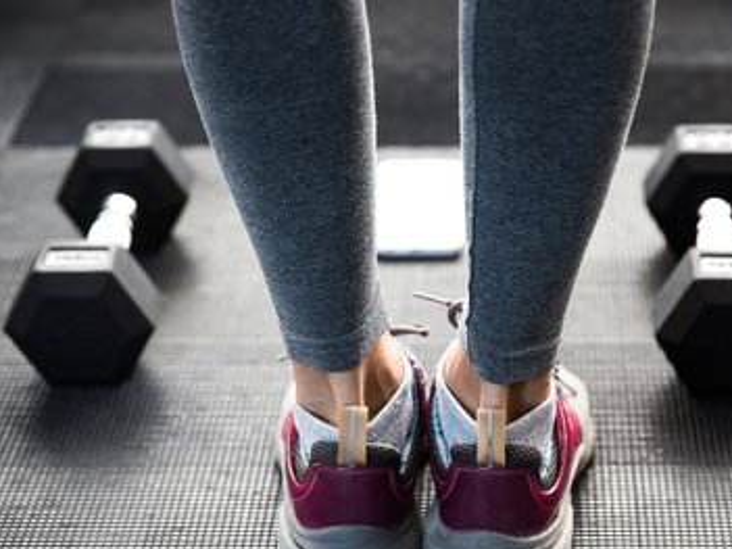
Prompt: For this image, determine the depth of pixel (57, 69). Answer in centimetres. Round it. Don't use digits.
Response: One hundred fifty-seven centimetres.

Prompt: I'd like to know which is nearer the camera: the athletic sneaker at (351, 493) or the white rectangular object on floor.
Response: The athletic sneaker.

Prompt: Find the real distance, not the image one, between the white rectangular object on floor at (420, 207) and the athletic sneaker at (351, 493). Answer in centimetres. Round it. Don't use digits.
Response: Forty-two centimetres.

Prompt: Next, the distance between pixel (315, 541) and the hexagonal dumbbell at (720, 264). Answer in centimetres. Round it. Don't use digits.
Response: Thirty-six centimetres.

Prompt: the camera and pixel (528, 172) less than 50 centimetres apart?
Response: No.

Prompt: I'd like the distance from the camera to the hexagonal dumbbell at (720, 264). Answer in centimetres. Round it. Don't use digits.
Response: One hundred sixteen centimetres.

